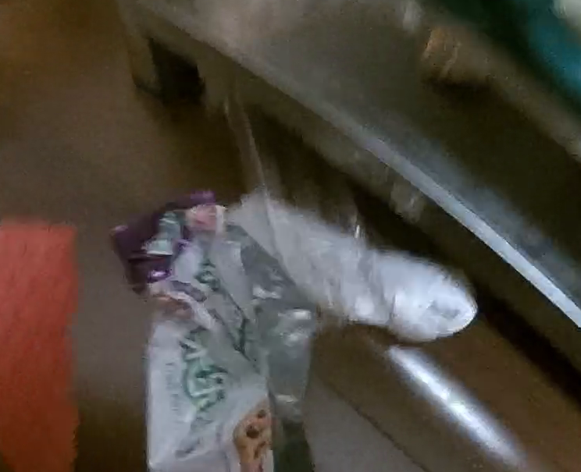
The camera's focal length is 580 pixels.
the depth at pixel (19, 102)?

39.7 cm

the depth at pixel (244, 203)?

32.5 cm

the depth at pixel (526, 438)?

29.1 cm

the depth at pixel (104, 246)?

32.8 cm

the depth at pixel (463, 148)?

24.6 cm

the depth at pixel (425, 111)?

25.4 cm

